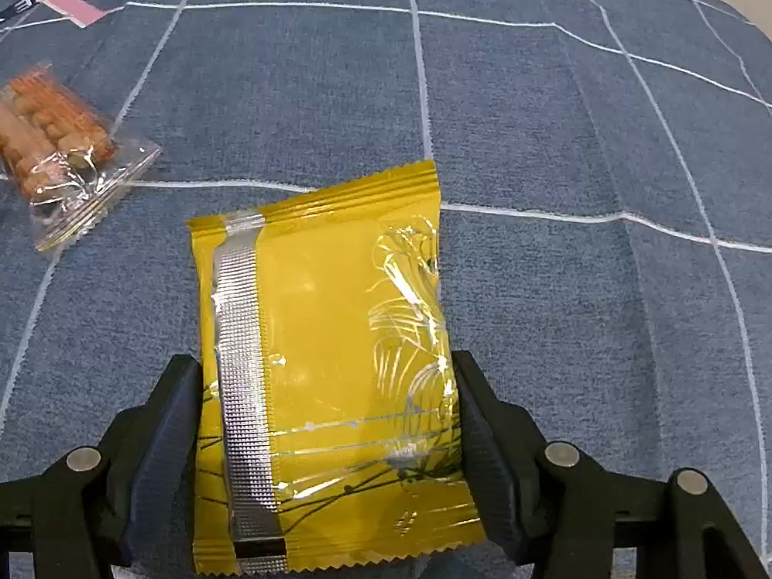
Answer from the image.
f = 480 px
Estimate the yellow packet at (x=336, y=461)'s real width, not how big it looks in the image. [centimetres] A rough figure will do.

6cm

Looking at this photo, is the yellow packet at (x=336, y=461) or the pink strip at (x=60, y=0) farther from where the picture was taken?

the pink strip

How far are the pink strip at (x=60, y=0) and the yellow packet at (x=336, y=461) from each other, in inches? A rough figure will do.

12in

